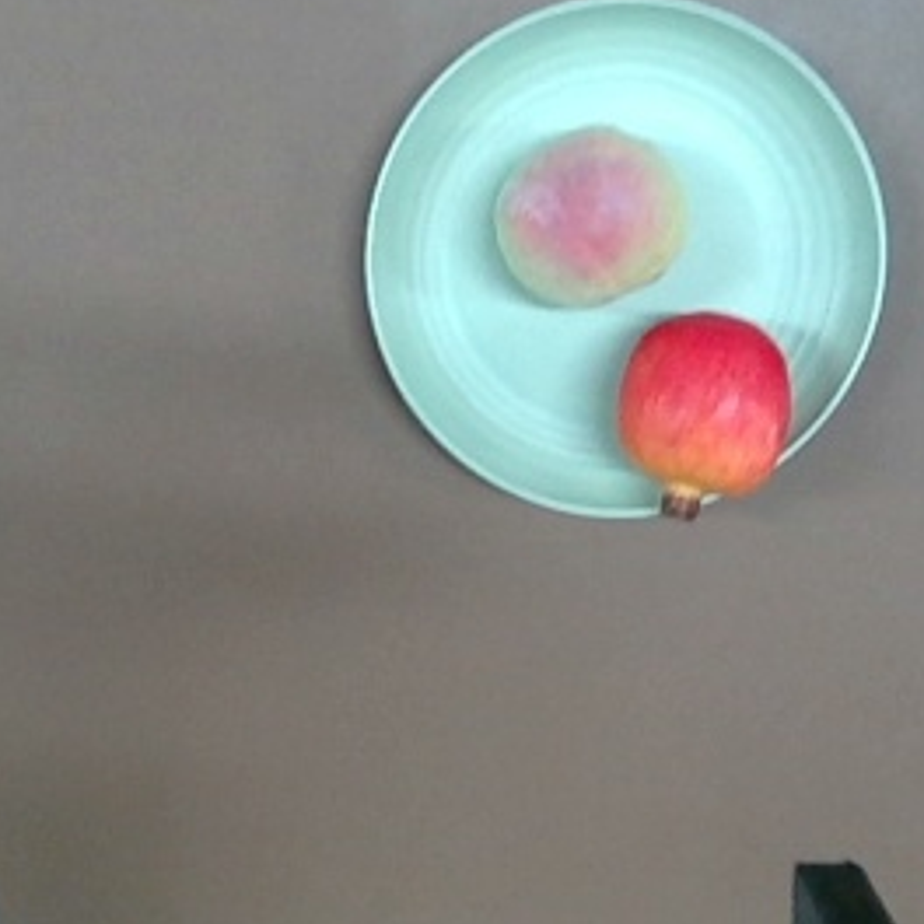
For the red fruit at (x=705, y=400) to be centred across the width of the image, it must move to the left.
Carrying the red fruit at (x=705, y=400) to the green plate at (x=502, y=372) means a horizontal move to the left in the frame.
